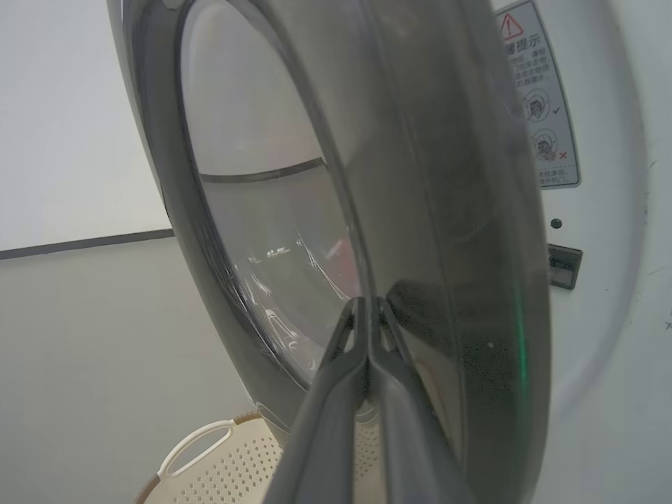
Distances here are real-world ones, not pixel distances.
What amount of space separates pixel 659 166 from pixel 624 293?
0.164ft

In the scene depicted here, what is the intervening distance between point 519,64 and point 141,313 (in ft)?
3.67

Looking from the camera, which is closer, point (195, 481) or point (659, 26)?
point (659, 26)

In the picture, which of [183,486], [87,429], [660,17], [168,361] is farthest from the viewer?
[168,361]

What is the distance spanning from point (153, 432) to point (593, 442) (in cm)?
71.1

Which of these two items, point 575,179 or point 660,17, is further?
point 575,179

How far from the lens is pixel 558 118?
123 millimetres

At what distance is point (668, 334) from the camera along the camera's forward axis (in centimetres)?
11.2

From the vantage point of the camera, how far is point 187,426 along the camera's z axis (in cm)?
63.5

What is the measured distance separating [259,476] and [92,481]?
326 mm

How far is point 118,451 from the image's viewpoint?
24.46 inches

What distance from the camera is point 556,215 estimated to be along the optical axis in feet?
0.45

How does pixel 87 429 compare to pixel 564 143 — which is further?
pixel 87 429

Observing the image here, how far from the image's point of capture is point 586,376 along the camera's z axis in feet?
0.48

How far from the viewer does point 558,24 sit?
11.0 cm

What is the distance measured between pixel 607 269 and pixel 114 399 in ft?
2.88

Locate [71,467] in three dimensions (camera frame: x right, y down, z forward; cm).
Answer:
(-45.8, 37.2, 58.8)

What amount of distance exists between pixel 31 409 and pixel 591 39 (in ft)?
3.40

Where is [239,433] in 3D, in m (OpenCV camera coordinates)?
(-0.130, 0.245, 0.462)

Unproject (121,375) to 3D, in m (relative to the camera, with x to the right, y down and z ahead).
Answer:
(-0.489, 0.282, 0.791)

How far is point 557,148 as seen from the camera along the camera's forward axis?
12.7 centimetres

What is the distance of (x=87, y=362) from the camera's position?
0.84 meters

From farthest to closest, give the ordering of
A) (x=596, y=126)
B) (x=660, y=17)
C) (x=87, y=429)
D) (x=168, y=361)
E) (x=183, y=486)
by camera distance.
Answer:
(x=168, y=361) > (x=87, y=429) > (x=183, y=486) > (x=596, y=126) > (x=660, y=17)
